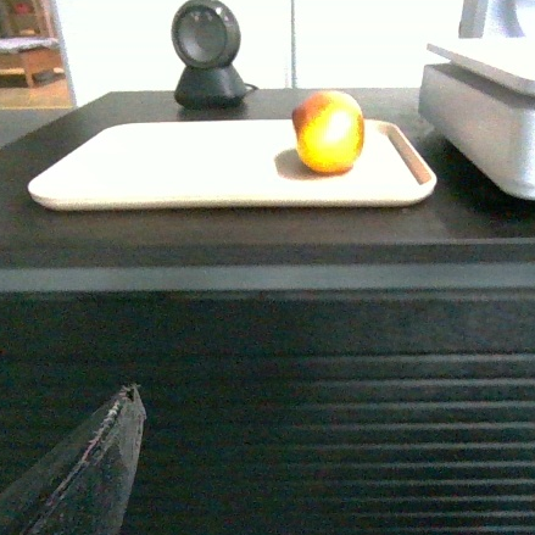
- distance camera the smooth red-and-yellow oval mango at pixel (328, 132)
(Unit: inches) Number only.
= 15.3
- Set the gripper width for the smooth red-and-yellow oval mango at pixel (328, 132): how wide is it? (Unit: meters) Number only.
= 0.056
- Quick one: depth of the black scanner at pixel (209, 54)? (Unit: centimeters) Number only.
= 66.1
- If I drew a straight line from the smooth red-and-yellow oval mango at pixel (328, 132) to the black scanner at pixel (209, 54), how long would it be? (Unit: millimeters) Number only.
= 362
